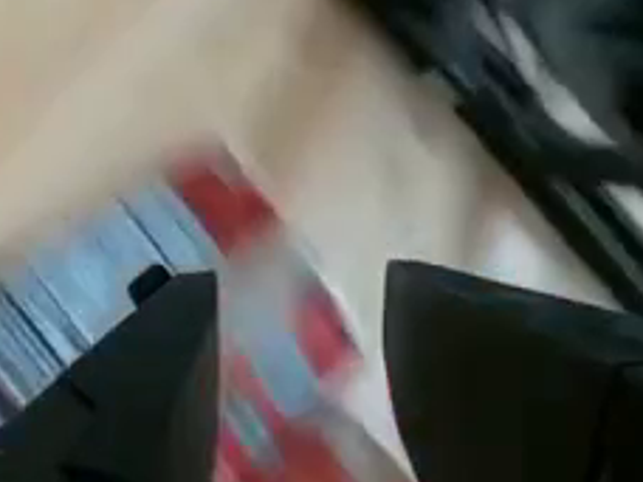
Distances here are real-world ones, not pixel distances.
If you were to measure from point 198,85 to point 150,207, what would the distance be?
0.077m

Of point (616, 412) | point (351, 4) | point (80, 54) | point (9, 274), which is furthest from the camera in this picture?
point (351, 4)

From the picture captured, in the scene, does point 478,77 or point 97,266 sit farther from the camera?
point 478,77

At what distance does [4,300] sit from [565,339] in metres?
0.229

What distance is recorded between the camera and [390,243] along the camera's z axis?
0.458 meters

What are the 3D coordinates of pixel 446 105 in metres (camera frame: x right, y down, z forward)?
(0.076, -0.085, 0.573)

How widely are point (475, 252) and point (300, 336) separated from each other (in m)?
0.175

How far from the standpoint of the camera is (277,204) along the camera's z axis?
0.401 m

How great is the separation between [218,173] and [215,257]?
0.041 meters

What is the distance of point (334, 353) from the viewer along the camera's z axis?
38.9 centimetres

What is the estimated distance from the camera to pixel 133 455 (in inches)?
2.52

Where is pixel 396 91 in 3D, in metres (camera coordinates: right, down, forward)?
(0.042, -0.087, 0.529)

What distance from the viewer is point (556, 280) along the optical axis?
0.588 meters

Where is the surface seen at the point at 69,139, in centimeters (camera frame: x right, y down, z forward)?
(-9.1, -3.6, 31.8)

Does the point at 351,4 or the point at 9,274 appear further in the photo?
the point at 351,4

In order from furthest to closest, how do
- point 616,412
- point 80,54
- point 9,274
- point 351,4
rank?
point 351,4 → point 80,54 → point 9,274 → point 616,412

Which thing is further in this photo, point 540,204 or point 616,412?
point 540,204

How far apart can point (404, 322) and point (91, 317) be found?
21.5cm

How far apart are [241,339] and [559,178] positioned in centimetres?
32.5

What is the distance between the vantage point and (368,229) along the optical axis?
1.466 ft

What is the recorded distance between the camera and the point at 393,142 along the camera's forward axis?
50.3cm

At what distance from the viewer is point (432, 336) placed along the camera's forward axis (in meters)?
0.092

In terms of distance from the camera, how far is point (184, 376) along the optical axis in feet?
0.252
